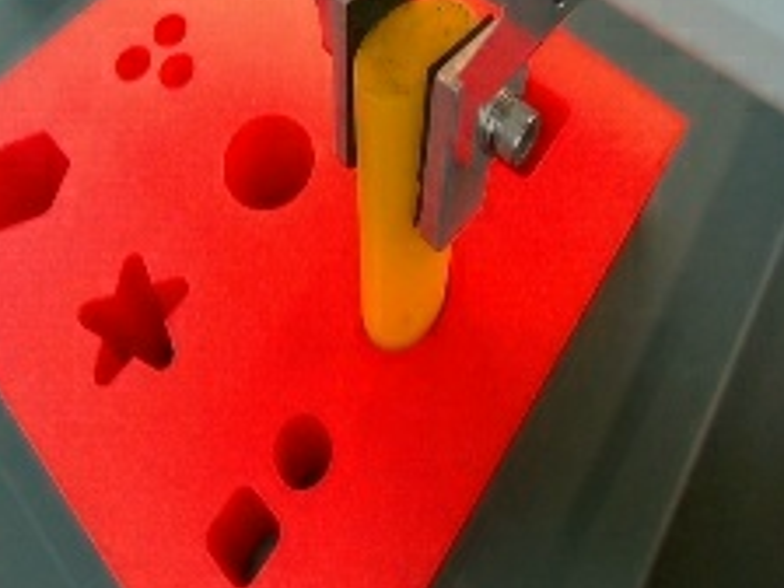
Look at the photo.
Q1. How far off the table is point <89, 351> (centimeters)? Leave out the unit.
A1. 5.1

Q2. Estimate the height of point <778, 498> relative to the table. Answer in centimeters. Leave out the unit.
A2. 1.9

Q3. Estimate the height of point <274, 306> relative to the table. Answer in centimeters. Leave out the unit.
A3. 5.0

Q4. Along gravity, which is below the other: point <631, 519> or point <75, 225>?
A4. point <631, 519>

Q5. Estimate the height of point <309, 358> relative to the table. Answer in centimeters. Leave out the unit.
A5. 5.0

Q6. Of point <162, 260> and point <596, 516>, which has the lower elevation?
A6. point <596, 516>

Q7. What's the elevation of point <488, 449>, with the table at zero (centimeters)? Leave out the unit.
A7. 4.9

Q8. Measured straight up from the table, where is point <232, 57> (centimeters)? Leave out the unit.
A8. 5.0

